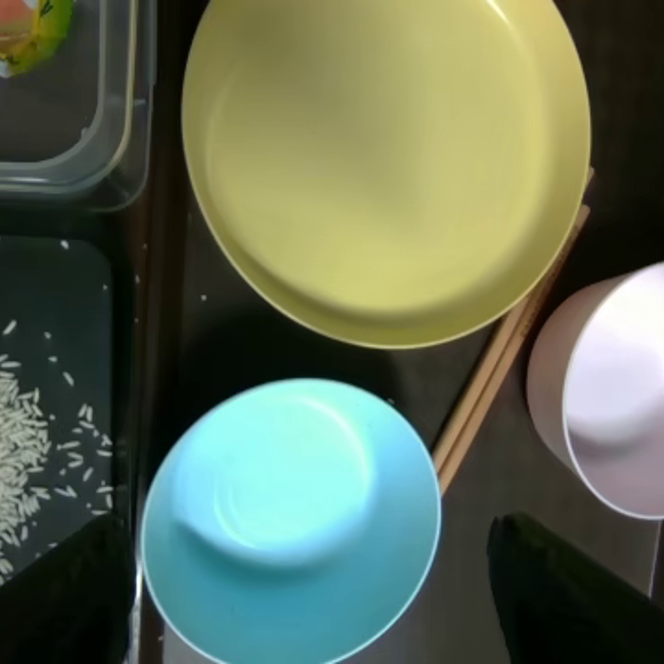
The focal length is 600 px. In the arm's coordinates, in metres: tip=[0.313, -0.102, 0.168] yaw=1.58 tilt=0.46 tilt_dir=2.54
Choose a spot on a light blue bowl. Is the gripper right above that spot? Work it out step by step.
Light blue bowl: pixel (292, 517)
Spot straight below the gripper: (197, 378)
Offset right in the picture: about 0.042 m
Offset up in the picture: about -0.066 m
Picture right, in the arm's axes = (cos(yaw), sin(yaw)) = (cos(1.58), sin(1.58)) = (-0.009, 1.000)
Picture up, in the arm's axes = (-sin(yaw), cos(yaw)) = (-1.000, -0.009)
Move = offset right * picture right + offset up * picture up = 0.042 * (-0.009, 1.000) + (-0.066) * (-1.000, -0.009) = (0.066, 0.043) m
New position = tip + move = (0.313, -0.102) + (0.066, 0.043) = (0.379, -0.059) m
Length of the move = sqrt(0.066^2 + 0.043^2) = 0.079 m
Lined up (within 0.02 m)? 0.079 >= 0.02, so no
